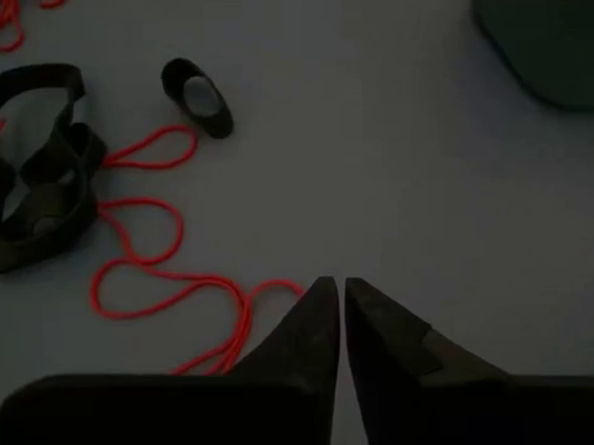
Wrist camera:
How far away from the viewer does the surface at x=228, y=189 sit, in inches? The surface at x=228, y=189 sits about 8.6in away.
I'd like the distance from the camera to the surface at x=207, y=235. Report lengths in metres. The surface at x=207, y=235 sits about 0.207m away.
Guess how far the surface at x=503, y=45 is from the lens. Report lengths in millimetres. 224mm, roughly.
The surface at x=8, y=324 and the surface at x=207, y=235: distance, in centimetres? My estimate is 10.7cm.
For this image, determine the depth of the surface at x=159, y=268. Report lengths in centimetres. It's roughly 20.2cm from the lens.
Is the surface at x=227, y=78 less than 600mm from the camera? yes
